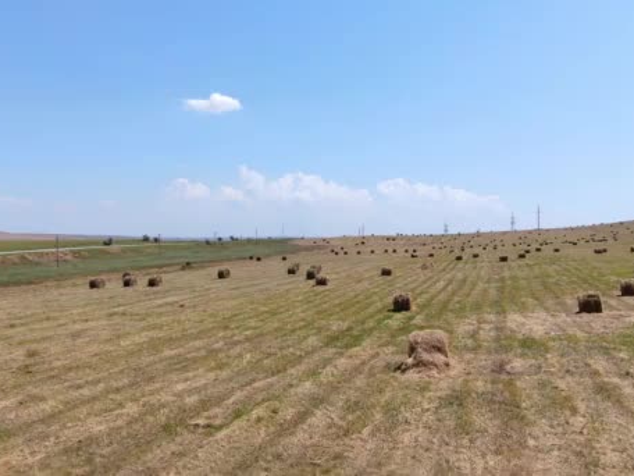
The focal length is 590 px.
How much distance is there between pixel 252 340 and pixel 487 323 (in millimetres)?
8886

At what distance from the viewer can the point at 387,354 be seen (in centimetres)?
1800

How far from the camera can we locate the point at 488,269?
48.5m

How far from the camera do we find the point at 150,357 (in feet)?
62.0

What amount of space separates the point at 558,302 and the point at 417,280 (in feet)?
48.6

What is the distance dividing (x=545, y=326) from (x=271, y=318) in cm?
1134

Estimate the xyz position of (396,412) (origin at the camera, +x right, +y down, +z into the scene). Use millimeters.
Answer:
(1697, 3699, 12514)

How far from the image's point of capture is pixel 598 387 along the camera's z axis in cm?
1341

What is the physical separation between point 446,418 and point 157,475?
5676 millimetres

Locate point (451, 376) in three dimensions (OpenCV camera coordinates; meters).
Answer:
(3.45, 3.56, 15.12)

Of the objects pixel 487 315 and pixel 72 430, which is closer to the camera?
pixel 72 430

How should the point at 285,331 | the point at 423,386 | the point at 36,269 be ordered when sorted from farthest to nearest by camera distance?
the point at 36,269, the point at 285,331, the point at 423,386

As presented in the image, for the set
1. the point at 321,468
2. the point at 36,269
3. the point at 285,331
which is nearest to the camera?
the point at 321,468

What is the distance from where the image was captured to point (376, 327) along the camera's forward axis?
74.3 feet

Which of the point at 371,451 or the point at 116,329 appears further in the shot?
the point at 116,329

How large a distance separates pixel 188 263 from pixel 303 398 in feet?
176

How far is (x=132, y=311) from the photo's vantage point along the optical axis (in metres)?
29.4

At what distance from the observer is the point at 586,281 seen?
34.5m

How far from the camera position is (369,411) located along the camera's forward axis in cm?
1270

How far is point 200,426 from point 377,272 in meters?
38.5

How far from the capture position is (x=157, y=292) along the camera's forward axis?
3799 centimetres

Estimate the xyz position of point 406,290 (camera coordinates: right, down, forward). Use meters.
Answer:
(5.33, 3.10, 35.01)

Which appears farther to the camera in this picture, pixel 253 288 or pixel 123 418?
pixel 253 288
